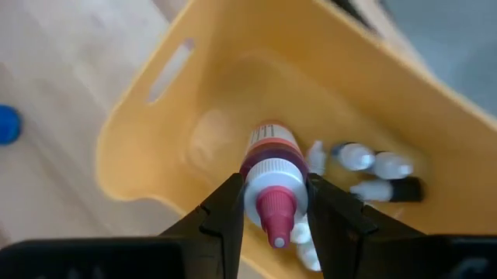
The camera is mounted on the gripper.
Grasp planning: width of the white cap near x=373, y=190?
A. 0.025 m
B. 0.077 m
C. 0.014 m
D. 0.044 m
C
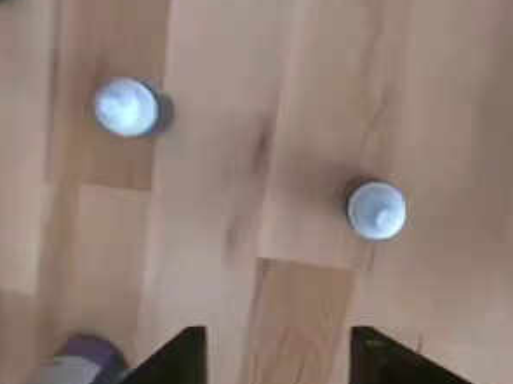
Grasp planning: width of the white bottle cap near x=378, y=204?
0.019 m
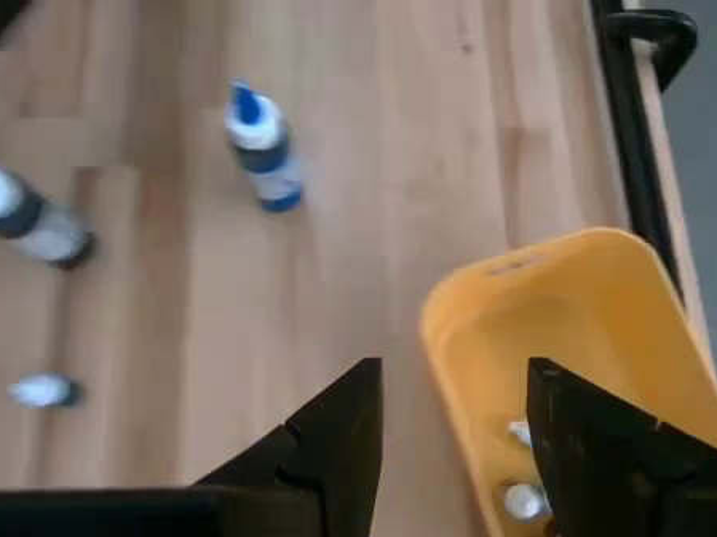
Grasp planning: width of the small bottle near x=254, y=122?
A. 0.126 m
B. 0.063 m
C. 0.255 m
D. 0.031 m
D
